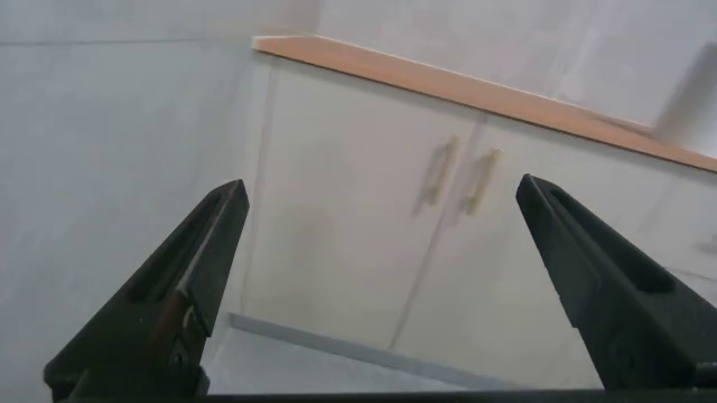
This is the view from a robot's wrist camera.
Operator: What's the depth to the spot at [574, 167]?
Robot: Around 67.8 cm.
Operator: What's the depth to the spot at [338, 333]?
Robot: Around 91.4 cm.
Operator: What's the depth to the spot at [304, 142]?
Robot: Around 69.8 cm.
Operator: What's the depth to the spot at [459, 57]?
Robot: Around 111.3 cm.
